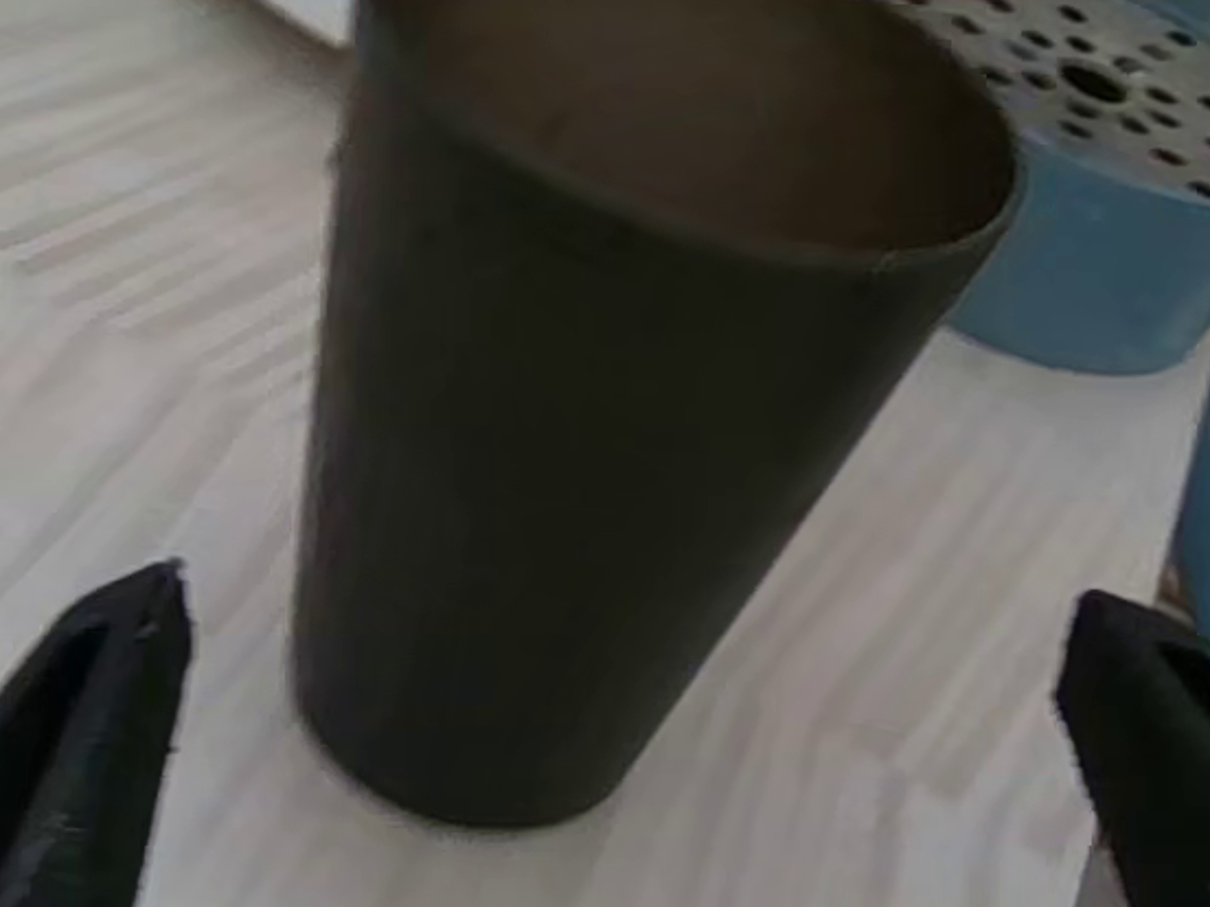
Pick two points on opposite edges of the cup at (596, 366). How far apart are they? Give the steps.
Actual span ≈ 7.0 cm
Endpoints: (318, 330), (883, 403)
Span in the image = sqrt((883 - 318)^2 + (403 - 330)^2) = 570 px
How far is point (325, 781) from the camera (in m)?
0.23
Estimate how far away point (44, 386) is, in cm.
28.3
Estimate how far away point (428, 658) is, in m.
0.20
